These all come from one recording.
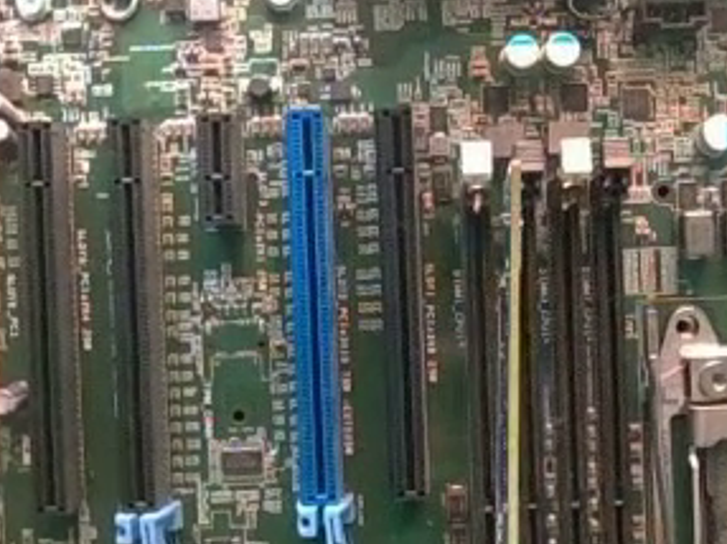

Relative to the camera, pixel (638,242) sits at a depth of 235 mm.
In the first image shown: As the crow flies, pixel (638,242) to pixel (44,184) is 138 mm.
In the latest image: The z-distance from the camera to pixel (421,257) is 235 mm.
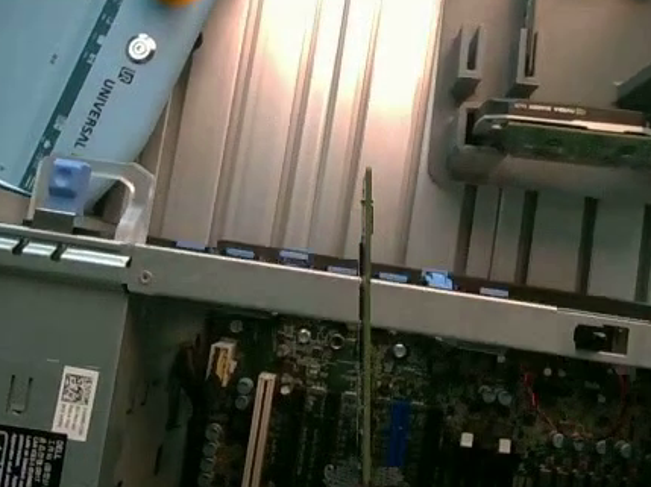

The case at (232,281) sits 216 mm from the camera.
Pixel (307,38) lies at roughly 399 mm from the camera.
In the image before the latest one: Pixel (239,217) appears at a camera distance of 236 mm.
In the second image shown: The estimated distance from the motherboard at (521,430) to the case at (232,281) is 228 mm.
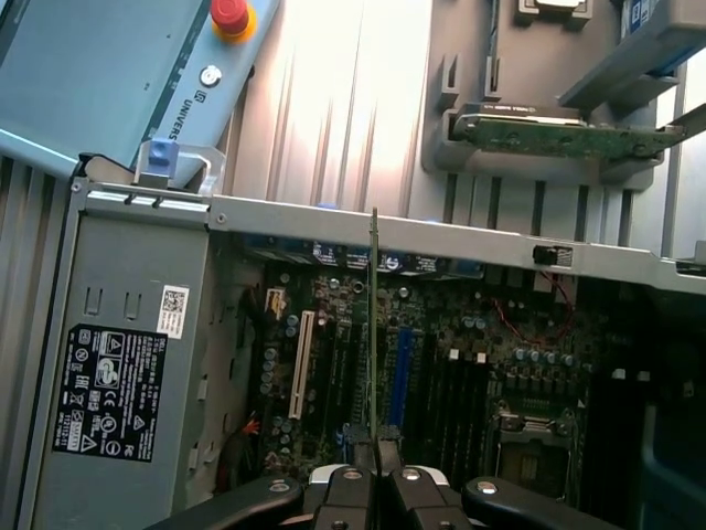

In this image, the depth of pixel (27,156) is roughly 356 mm.
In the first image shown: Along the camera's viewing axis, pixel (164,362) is 241 mm out.
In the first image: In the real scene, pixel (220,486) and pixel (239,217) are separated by 64 mm, point to point.
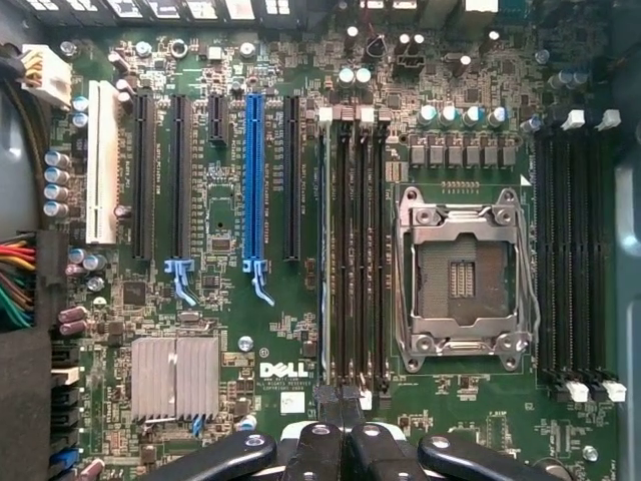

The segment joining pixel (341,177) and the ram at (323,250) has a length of 42 mm.
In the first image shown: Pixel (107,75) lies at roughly 245 mm from the camera.
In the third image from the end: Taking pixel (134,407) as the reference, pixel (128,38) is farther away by 113 mm.
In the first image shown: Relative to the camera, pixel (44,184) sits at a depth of 235 mm.
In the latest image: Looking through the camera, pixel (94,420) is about 215 mm away.
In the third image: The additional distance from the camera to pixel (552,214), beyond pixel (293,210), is 172 mm.
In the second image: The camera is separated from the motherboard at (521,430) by 355 mm.
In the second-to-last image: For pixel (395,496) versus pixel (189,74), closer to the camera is pixel (395,496).
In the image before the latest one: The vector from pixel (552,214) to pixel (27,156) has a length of 453 mm.
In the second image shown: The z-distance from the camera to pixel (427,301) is 215 mm.
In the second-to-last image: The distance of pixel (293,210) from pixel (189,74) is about 218 mm.
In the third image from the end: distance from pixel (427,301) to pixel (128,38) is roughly 258 mm
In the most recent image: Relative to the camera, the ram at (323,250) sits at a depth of 218 mm.
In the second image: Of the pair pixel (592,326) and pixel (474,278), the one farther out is pixel (474,278).
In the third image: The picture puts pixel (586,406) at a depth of 360 mm.
